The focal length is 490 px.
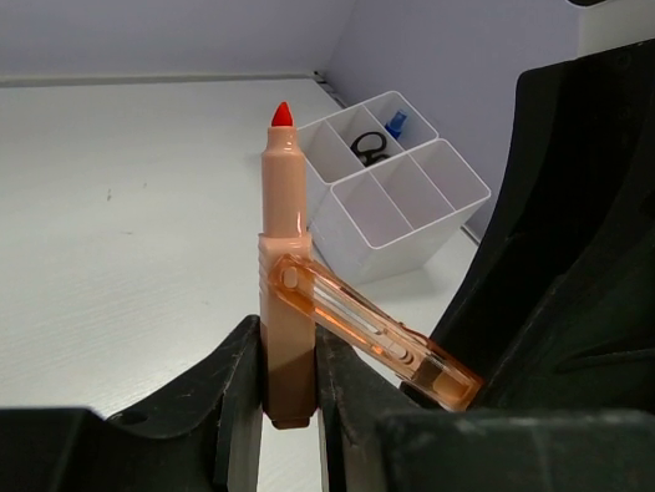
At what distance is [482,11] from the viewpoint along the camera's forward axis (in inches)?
27.76

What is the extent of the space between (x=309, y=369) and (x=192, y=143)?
558 millimetres

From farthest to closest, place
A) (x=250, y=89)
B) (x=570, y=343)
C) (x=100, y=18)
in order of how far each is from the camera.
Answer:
(x=250, y=89) > (x=100, y=18) > (x=570, y=343)

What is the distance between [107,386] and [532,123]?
13.52 inches

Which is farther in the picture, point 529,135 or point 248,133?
point 248,133

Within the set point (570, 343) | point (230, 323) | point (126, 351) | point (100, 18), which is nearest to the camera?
point (570, 343)

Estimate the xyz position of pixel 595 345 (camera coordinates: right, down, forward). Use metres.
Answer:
(0.069, 0.026, 0.126)

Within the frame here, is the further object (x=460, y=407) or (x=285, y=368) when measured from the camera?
(x=460, y=407)

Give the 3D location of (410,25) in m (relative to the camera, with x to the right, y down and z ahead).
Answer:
(0.130, -0.346, 0.790)

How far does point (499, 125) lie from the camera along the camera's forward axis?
725 mm

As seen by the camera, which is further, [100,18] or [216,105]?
[216,105]

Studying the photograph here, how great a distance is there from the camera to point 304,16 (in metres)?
0.81

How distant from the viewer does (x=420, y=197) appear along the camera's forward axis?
0.56m

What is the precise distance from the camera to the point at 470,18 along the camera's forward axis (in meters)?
0.72

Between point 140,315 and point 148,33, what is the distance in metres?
0.42

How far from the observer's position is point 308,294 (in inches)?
4.36

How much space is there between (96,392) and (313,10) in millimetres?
684

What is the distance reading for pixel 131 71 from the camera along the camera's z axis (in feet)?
2.23

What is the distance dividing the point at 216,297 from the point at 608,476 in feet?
1.48

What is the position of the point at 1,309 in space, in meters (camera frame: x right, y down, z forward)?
(-0.256, 0.050, 0.368)

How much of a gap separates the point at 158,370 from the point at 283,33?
61.2cm

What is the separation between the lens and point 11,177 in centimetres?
45.9

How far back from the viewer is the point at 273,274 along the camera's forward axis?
0.11 m
